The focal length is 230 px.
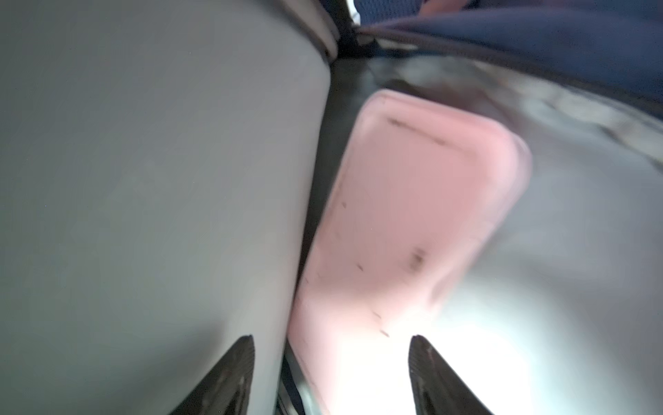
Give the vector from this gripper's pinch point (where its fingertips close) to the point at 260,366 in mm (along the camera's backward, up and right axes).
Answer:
(-43, -34, -41)

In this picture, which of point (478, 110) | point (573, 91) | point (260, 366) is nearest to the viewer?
point (573, 91)

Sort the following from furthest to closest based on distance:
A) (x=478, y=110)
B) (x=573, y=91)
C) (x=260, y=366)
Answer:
(x=260, y=366) > (x=478, y=110) > (x=573, y=91)

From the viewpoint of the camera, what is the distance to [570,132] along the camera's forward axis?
90 millimetres

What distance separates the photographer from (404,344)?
0.120m

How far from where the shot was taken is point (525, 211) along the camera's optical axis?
0.099 metres

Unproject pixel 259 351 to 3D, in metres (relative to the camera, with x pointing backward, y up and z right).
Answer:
(-0.135, -0.075, -0.040)

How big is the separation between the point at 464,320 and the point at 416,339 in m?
0.042

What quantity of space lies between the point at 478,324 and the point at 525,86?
99 millimetres

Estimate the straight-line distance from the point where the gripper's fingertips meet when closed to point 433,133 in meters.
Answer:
0.098

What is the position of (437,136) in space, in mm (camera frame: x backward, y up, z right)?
(-106, 32, 50)

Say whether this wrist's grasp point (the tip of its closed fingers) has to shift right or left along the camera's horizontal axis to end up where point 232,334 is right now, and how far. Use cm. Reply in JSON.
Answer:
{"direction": "left", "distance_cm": 4.8}

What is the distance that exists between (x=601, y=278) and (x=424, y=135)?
0.273 feet

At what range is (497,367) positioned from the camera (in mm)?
105

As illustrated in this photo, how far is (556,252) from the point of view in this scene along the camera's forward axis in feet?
0.305

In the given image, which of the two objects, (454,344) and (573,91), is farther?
(454,344)

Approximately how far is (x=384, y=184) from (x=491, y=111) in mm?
55

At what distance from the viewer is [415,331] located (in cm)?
11.8

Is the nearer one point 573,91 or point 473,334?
point 573,91

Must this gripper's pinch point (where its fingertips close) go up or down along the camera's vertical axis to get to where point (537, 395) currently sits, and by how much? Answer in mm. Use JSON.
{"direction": "down", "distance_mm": 21}

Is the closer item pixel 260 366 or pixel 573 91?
pixel 573 91

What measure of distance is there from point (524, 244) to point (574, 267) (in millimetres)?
17

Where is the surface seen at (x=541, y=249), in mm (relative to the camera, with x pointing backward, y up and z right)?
(-95, -14, 88)

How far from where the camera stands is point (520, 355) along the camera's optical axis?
0.100 metres

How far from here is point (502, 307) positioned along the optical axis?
103 mm

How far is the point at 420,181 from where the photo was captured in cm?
11.1
